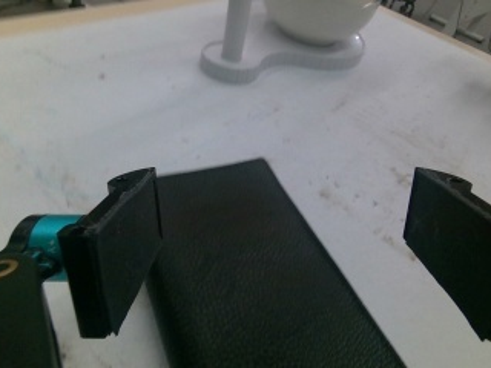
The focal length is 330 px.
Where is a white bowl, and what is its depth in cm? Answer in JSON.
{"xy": [319, 22], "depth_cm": 34.7}
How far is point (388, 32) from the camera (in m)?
0.515
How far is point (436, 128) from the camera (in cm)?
33.9
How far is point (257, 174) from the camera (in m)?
0.213
